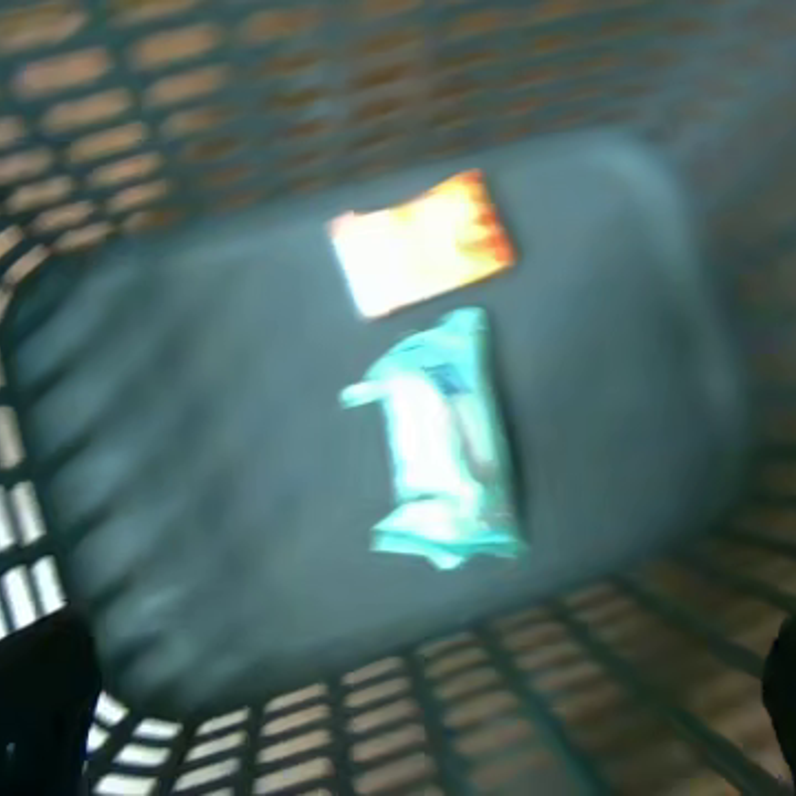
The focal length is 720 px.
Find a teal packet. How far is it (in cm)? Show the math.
Pixel: (443, 443)
Opposite edges: (410, 336), (452, 569)
Size in pixels = √((452 - 410)² + (569 - 336)²) = 237 px
Real size ≈ 12.1 cm
Distance = focal length × real size / size in pixels = 720 × 12.1 / 237 = 36.8 cm
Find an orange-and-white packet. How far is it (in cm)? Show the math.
Pixel: (423, 244)
Opposite edges: (344, 271), (500, 215)
Size in pixels = √((500 - 344)² + (271 - 215)²) = 166 px
Real size ≈ 8.9 cm
Distance = focal length × real size / size in pixels = 720 × 8.9 / 166 = 38.6 cm
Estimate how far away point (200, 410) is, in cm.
35.8
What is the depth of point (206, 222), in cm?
35.3
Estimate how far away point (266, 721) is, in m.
0.31
